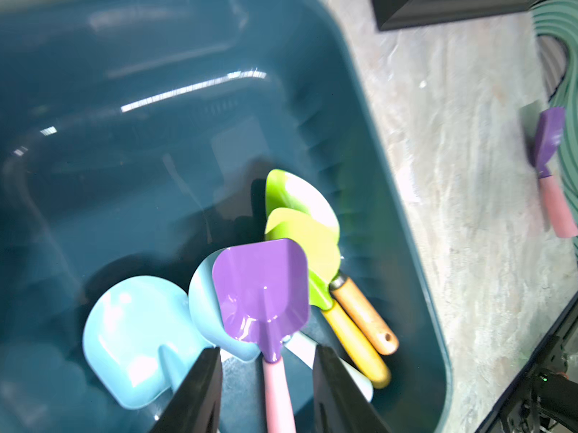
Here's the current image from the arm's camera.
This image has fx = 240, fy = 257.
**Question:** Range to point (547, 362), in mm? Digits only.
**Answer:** 440

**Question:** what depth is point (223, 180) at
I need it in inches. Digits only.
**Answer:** 7.7

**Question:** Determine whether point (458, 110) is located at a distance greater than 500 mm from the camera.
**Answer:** no

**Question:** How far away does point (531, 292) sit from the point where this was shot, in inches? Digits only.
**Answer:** 17.4

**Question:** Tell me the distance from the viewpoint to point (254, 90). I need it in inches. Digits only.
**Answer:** 8.1

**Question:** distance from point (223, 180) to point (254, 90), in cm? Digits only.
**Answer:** 7.7

